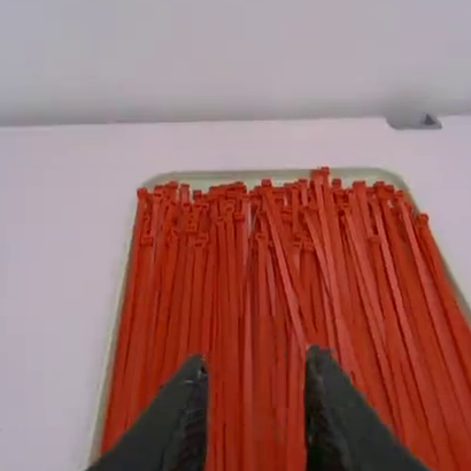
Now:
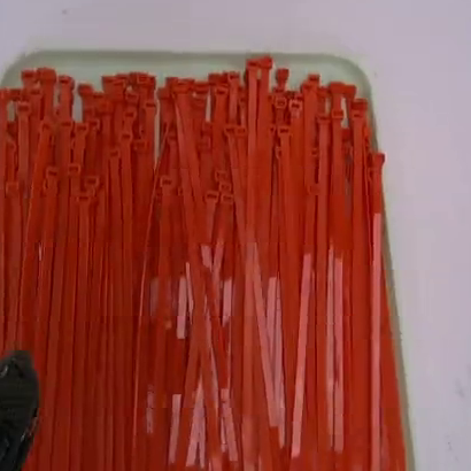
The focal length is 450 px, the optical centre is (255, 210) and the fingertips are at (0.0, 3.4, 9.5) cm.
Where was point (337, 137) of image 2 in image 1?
[386, 209]
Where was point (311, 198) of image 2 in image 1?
[375, 244]
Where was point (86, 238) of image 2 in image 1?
[200, 267]
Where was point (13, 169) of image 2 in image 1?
[146, 231]
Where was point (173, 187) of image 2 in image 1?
[265, 240]
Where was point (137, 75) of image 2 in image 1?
[234, 184]
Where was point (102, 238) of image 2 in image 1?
[212, 269]
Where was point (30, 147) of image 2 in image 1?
[159, 220]
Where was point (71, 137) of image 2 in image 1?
[189, 213]
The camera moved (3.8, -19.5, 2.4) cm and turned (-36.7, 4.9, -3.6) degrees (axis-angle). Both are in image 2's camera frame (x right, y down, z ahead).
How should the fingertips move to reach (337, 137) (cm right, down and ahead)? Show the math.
In image 1: (386, 209)
Lens distortion: small
With the camera's turn undone = (386, 209) rotated by (36.7, -4.9, 3.6) degrees = (380, -112)
Shift in y = -112 - 137 = -249 px
Pixels from centre = -112 - 210 = -322 px
Depth = (focal length * move down - pixels from centre * move ahead) / shift = (450 * (-19.5) - (-322) * 2.4) / (-249) = (-8775 - (-772.8)) / (-249) = -8002.2 / (-249) = 32.1 cm
Right of the camera = (x - centre x) * depth / focal length = (337 - 255) * 32.1 / 450 = 5.8 cm
Down from the camera = (y - centre y) * depth / focal length = (137 - 210) * 32.1 / 450 = -5.2 cm
From the fingertips = (right, down, depth) - fingertips = (5.8, -5.2, 32.1) - (0.0, 3.4, 9.5) = (5.8, -8.6, 22.6) cm
Would the fingertips close on that exact spot? no
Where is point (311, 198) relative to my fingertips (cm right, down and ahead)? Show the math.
In image 1: (375, 244)
Lens distortion: small
With the camera's turn undone = (375, 244) rotated by (36.7, -4.9, 3.6) degrees = (358, -64)
Shift in y = -64 - 198 = -262 px
Pixels from centre = -64 - 210 = -274 px
Depth = (focal length * move down - pixels from centre * move ahead) / shift = (450 * (-19.5) - (-274) * 2.4) / (-262) = (-8775 - (-657.6)) / (-262) = -8117.4 / (-262) = 31.0 cm
Right of the camera = (x - centre x) * depth / focal length = (311 - 255) * 31.0 / 450 = 3.9 cm
Down from the camera = (y - centre y) * depth / focal length = (198 - 210) * 31.0 / 450 = -0.8 cm
From the fingertips = (right, down, depth) - fingertips = (3.9, -0.8, 31.0) - (0.0, 3.4, 9.5) = (3.9, -4.2, 21.5) cm
Would the fingertips close on that exact spot? no
